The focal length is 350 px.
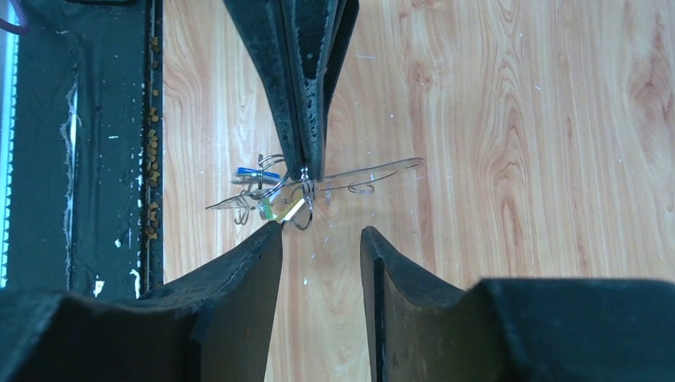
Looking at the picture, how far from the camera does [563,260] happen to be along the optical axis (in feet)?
1.234

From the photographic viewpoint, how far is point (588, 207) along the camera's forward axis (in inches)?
15.15

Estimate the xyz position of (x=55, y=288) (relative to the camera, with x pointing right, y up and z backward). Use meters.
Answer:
(-0.263, -0.091, -0.317)

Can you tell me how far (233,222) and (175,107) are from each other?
0.132 meters

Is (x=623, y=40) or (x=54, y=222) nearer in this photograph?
(x=54, y=222)

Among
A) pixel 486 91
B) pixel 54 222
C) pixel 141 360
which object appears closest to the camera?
pixel 141 360

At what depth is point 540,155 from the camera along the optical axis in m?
0.385

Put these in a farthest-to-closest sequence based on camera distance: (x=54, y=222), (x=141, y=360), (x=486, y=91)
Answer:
(x=486, y=91) → (x=54, y=222) → (x=141, y=360)

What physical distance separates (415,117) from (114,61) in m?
0.315

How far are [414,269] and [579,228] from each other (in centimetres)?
38.0

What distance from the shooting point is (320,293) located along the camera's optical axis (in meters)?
0.346

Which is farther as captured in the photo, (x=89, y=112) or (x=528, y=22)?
(x=528, y=22)

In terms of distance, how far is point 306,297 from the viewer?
13.55 inches

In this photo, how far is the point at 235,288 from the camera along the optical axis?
79mm

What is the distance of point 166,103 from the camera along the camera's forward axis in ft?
1.142

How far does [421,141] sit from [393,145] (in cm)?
3.1

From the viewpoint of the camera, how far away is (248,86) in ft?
1.175

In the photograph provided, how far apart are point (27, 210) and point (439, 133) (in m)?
0.415

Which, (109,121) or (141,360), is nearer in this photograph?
(141,360)

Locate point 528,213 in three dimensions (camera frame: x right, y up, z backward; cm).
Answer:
(20.9, -2.5, -37.7)

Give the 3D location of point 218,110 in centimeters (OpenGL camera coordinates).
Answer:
(-12.2, 8.2, -35.3)

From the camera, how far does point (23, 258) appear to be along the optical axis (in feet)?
1.039
